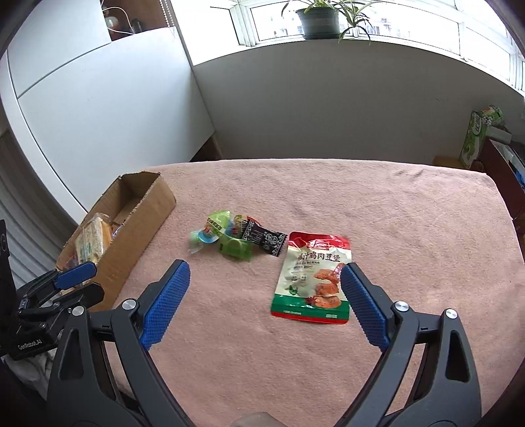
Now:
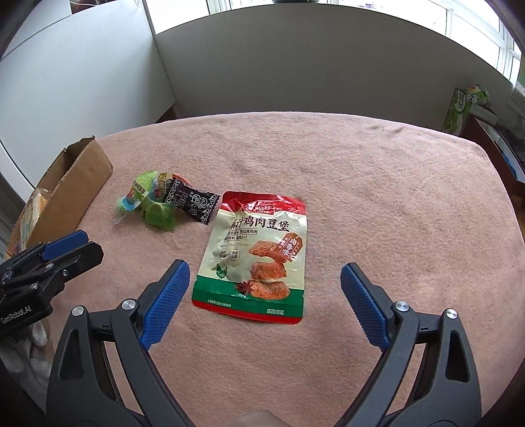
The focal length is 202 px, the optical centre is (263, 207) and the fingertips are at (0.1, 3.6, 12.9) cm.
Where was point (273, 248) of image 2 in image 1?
[330, 273]
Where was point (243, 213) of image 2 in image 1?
[308, 249]
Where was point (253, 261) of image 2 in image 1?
[317, 283]
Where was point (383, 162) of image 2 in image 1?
[406, 205]
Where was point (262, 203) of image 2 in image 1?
[319, 241]
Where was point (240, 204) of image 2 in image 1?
[304, 242]
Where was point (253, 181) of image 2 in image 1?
[310, 223]
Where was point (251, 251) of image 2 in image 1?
[316, 276]
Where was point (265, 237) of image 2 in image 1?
[324, 266]
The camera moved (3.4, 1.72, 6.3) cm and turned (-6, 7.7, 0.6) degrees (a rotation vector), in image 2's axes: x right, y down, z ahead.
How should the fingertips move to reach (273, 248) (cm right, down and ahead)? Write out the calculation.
In image 1: (330, 273)
Lens distortion: too large to triangulate
Estimated depth ≈ 13.4 cm
Right of the camera = (x − centre x) × depth ÷ focal length = (273 − 263) × 13.4 ÷ 202 = 0.7 cm
Down from the camera = (y − centre y) × depth ÷ focal length = (248 − 207) × 13.4 ÷ 202 = 2.7 cm
From the fingertips = (right, down, depth) − fingertips = (0.7, 2.7, 13.4) − (0.1, 3.6, 12.9) = (0.6, -0.9, 0.5) cm
Is that point where the fingertips would close? maybe
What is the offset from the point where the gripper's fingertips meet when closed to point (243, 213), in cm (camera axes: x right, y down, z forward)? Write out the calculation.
In image 1: (308, 249)
Lens distortion: small
Without the rotation = (308, 249) rotated by (6, -7.7, -0.6) degrees = (280, 226)
Shift in x = 280 − 243 = 37 px
Pixels from centre = 280 − 263 = 17 px
Depth = (focal length × move right − pixels from centre × move ahead) ÷ shift = (202 × 3.4 − 17 × 6.3) ÷ 37 = (686.8 − 107.1) ÷ 37 = 579.7 ÷ 37 = 15.7 cm
Right of the camera = (x − centre x) × depth ÷ focal length = (243 − 263) × 15.7 ÷ 202 = -1.6 cm
Down from the camera = (y − centre y) × depth ÷ focal length = (213 − 207) × 15.7 ÷ 202 = 0.5 cm
From the fingertips = (right, down, depth) − fingertips = (-1.6, 0.5, 15.7) − (0.1, 3.6, 12.9) = (-1.7, -3.1, 2.8) cm
Is that point where the fingertips would close? no
